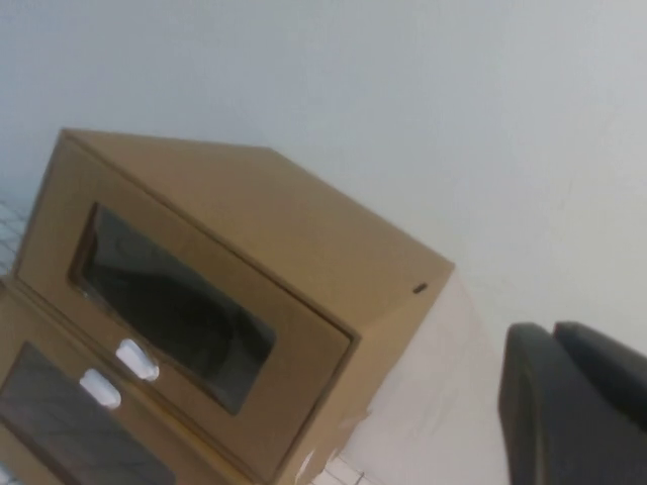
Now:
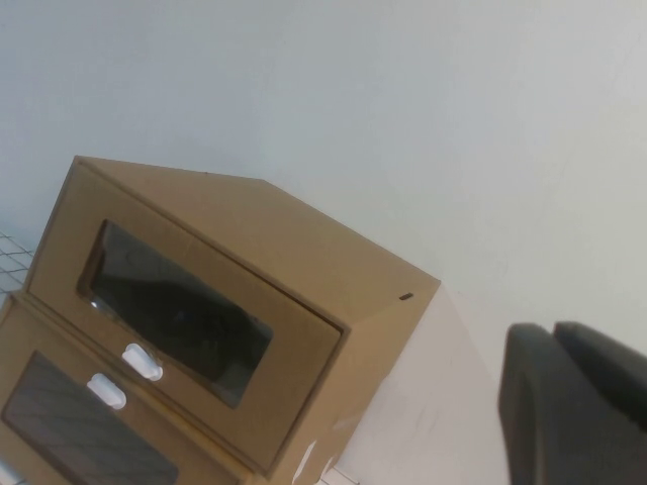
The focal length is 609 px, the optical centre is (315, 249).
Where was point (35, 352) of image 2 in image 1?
[26, 342]
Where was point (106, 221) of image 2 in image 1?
[97, 204]
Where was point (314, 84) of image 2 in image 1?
[328, 51]
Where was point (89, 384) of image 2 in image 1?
[82, 381]
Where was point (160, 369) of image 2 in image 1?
[156, 368]
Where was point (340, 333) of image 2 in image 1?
[349, 341]
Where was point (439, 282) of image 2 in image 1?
[453, 265]
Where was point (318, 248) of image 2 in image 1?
[328, 234]
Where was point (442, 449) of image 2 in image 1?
[451, 440]
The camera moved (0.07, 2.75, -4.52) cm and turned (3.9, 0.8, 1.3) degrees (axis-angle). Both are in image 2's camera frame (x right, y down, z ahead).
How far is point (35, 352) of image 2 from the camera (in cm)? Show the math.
Same point in image 1: (26, 342)
Lens distortion: small
With the camera's turn undone = (26, 342) rotated by (-3.9, -0.8, -1.3) degrees = (14, 393)
Parallax in y = 393 − 352 = 41 px
Pixels from centre = 393 − 249 = 144 px
Depth = (focal length × move down − pixels from centre × move ahead) / parallax = (609 × 2.75 − 144 × (-4.52)) / 41 = (1674.75 − (-650.88)) / 41 = 2325.63 / 41 = 56.7 cm
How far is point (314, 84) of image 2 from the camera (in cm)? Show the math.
Same point in image 1: (328, 51)
Lens distortion: small
With the camera's turn undone = (328, 51) rotated by (-3.9, -0.8, -1.3) degrees = (315, 96)
Parallax in y = 96 − 84 = 12 px
Pixels from centre = 96 − 249 = -153 px
Depth = (focal length × move down − pixels from centre × move ahead) / parallax = (609 × 2.75 − (-153) × (-4.52)) / 12 = (1674.75 − 691.56) / 12 = 983.19 / 12 = 81.9 cm
